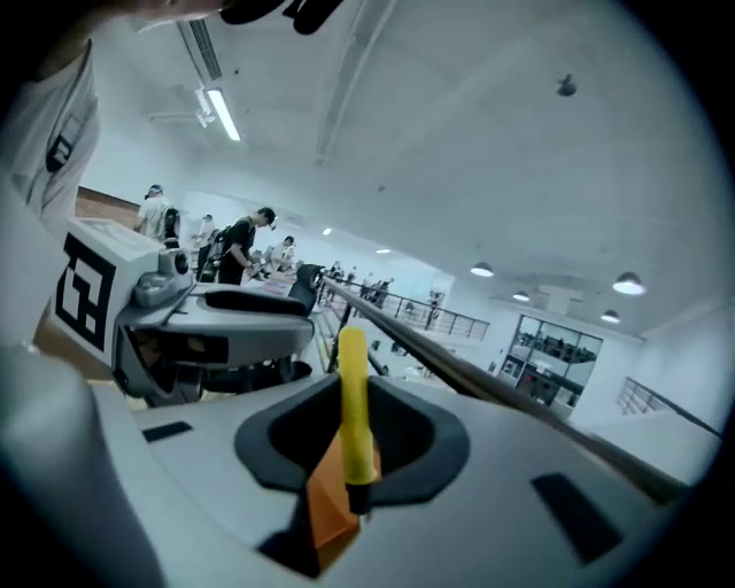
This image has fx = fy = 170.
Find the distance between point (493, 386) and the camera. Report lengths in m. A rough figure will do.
Approx. 0.28 metres.

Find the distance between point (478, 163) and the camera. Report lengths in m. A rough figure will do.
Approx. 2.01 metres.

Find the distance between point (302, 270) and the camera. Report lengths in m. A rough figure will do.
Approx. 1.06 metres.

